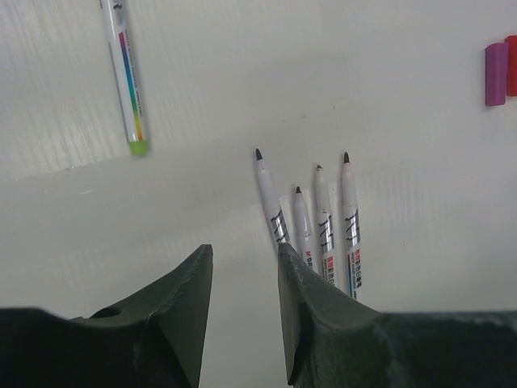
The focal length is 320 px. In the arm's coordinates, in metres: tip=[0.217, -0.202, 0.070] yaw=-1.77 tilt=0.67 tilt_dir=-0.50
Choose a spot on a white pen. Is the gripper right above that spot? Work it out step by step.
White pen: pixel (271, 206)
Where the gripper would land: (228, 218)
Gap right in the image ≈ 0.028 m
Gap up in the image ≈ 0.008 m
Image right, in the arm's axes = (cos(yaw), sin(yaw)) = (cos(-1.77), sin(-1.77)) = (-0.198, -0.980)
Image up, in the arm's axes = (-sin(yaw), cos(yaw)) = (0.980, -0.198)
Move = gap right × image right + gap up × image up = 0.028 × (-0.198, -0.980) + 0.008 × (0.980, -0.198) = (0.002, -0.029) m
Goal = tip + move = (0.217, -0.202) + (0.002, -0.029) = (0.219, -0.231) m
Length of the move = √(0.002² + (-0.029)²) = 0.029 m
Lined up (within 0.02 m)? 0.029 ≥ 0.02, so no
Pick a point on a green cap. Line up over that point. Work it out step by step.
Green cap: pixel (139, 149)
Where the gripper would land: (228, 218)
Gap right in the image ≈ -0.050 m
Gap up in the image ≈ 0.045 m
Image right, in the arm's axes = (cos(yaw), sin(yaw)) = (cos(-1.77), sin(-1.77)) = (-0.198, -0.980)
Image up, in the arm's axes = (-sin(yaw), cos(yaw)) = (0.980, -0.198)
Move = gap right × image right + gap up × image up = -0.050 × (-0.198, -0.980) + 0.045 × (0.980, -0.198) = (0.054, 0.040) m
Goal = tip + move = (0.217, -0.202) + (0.054, 0.040) = (0.271, -0.162) m
Length of the move = √(0.054² + 0.040²) = 0.067 m
Lined up before moving (within 0.02 m)? 0.067 ≥ 0.02, so no
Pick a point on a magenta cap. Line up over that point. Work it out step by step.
Magenta cap: pixel (496, 52)
Where the gripper would land: (228, 218)
Gap right in the image ≈ 0.184 m
Gap up in the image ≈ 0.109 m
Image right, in the arm's axes = (cos(yaw), sin(yaw)) = (cos(-1.77), sin(-1.77)) = (-0.198, -0.980)
Image up, in the arm's axes = (-sin(yaw), cos(yaw)) = (0.980, -0.198)
Move = gap right × image right + gap up × image up = 0.184 × (-0.198, -0.980) + 0.109 × (0.980, -0.198) = (0.070, -0.202) m
Goal = tip + move = (0.217, -0.202) + (0.070, -0.202) = (0.287, -0.404) m
Length of the move = √(0.070² + (-0.202)²) = 0.214 m
Lined up before moving (within 0.02 m)? 0.214 ≥ 0.02, so no
